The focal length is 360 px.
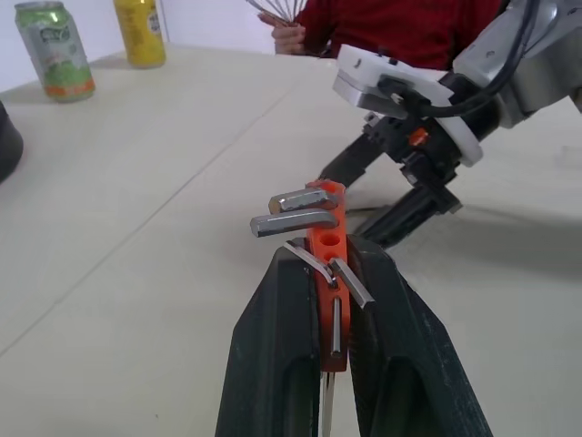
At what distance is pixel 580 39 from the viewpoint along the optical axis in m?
0.185

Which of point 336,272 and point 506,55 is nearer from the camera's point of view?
point 336,272

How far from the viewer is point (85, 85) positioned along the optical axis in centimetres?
47.1

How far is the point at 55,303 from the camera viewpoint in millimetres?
216

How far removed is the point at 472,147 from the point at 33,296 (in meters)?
0.278

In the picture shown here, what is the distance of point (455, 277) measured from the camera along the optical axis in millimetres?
229

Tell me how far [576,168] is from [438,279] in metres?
0.235

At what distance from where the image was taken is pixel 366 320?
0.065 metres

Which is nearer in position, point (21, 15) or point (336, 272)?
point (336, 272)

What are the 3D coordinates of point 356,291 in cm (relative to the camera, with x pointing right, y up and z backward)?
(1.3, -1.4, -7.0)

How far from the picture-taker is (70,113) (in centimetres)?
44.0

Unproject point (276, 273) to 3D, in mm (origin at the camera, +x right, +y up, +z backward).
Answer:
(-3, -11, -77)

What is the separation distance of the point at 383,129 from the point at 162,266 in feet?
0.556

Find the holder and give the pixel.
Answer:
(326, 250)

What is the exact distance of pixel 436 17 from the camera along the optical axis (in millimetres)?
821

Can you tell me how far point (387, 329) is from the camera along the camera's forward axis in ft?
0.203

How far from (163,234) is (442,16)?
861 mm

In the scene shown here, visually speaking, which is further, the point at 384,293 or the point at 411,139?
the point at 411,139
